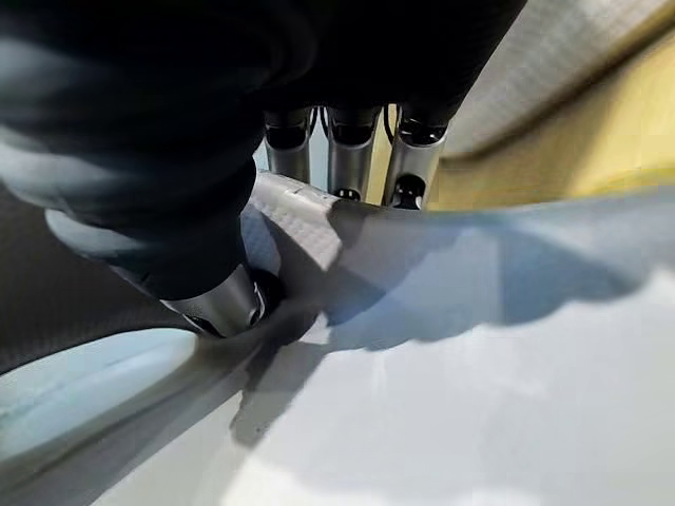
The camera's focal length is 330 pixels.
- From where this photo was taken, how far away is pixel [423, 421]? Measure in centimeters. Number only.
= 7.3
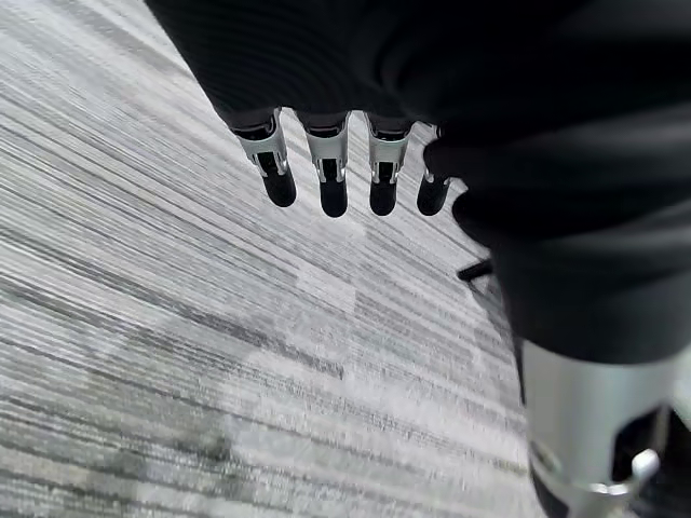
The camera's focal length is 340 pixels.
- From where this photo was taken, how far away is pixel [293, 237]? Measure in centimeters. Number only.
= 43.1
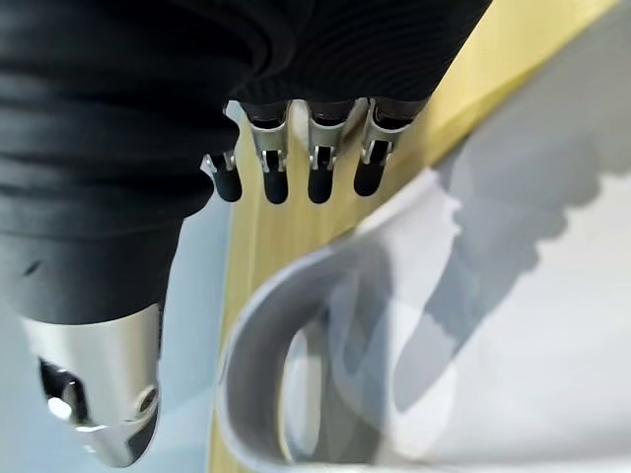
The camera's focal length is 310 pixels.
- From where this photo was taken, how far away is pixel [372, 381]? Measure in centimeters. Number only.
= 18.0
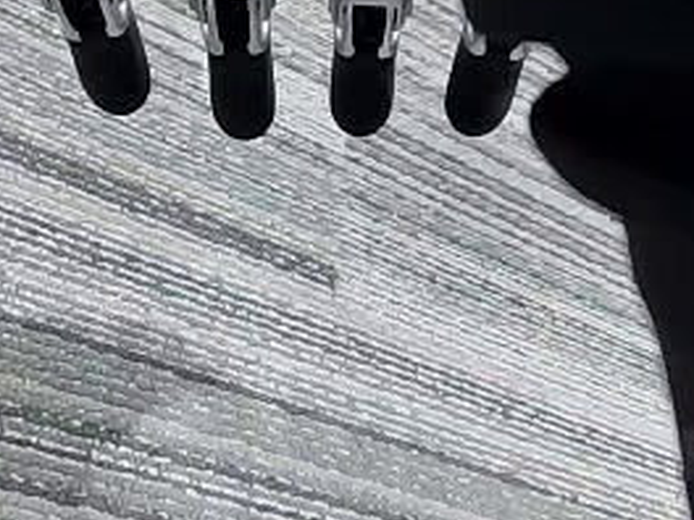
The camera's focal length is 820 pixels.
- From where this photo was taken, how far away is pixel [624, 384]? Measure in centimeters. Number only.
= 46.4
